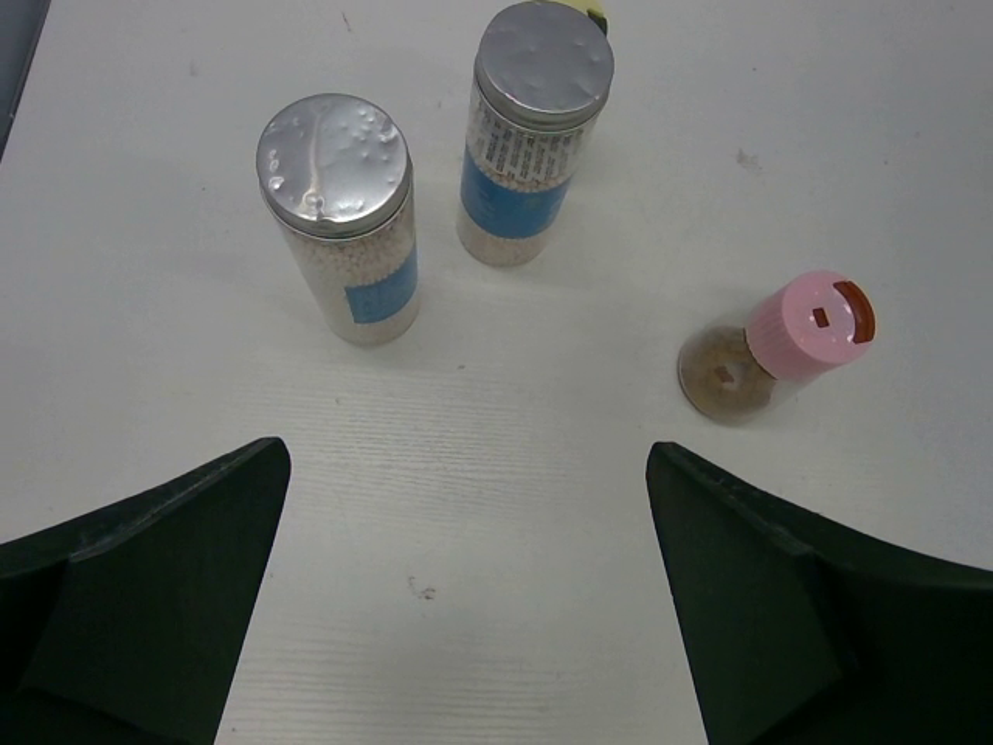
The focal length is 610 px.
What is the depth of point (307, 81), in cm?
40.1
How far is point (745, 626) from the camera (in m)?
0.09
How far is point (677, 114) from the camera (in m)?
0.42
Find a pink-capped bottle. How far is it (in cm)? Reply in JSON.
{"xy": [815, 326], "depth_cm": 27.5}
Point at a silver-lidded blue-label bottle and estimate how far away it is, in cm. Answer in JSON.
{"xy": [543, 76], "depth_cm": 24.3}
